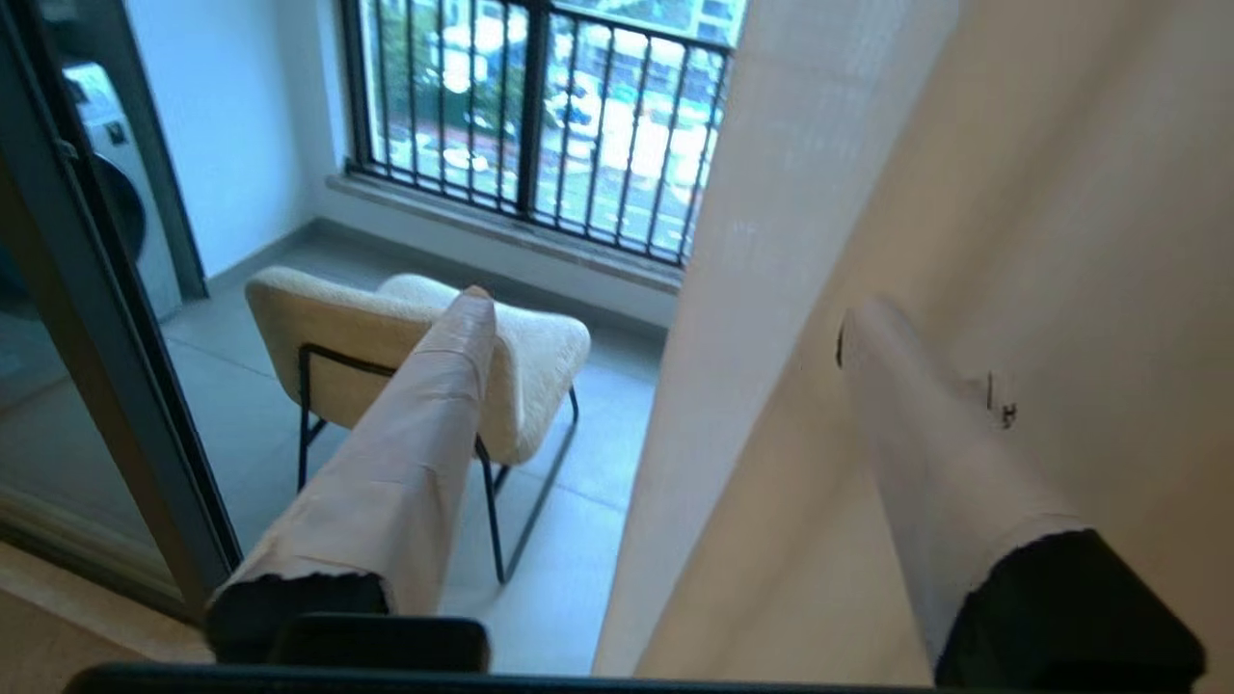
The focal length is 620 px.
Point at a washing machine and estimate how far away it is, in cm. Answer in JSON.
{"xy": [118, 157], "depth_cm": 180.5}
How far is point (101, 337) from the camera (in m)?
0.862
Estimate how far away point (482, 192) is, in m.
2.456
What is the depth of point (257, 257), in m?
2.400
